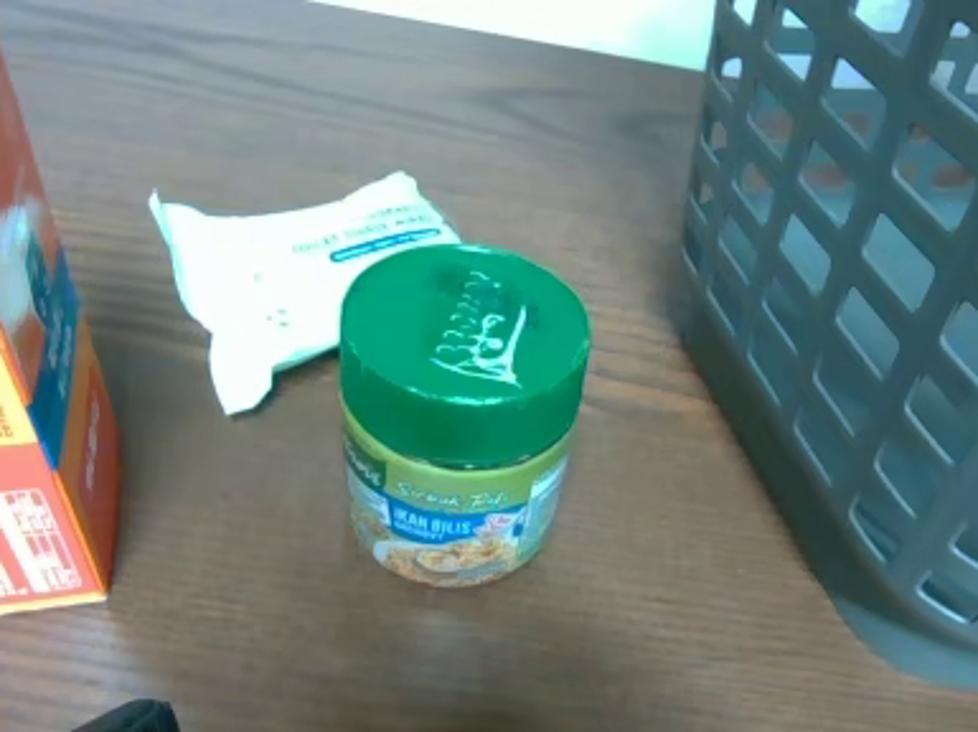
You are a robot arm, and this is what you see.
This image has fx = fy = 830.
Prompt: For someone opposite the camera, to bring the white packet at x=265, y=268 closer to the green-lidded jar, should I say move it to your right or left?
Response: left

Prompt: Tallying items from right to left across the image, does the green-lidded jar get tallied before the white packet at x=265, y=268?
Response: yes

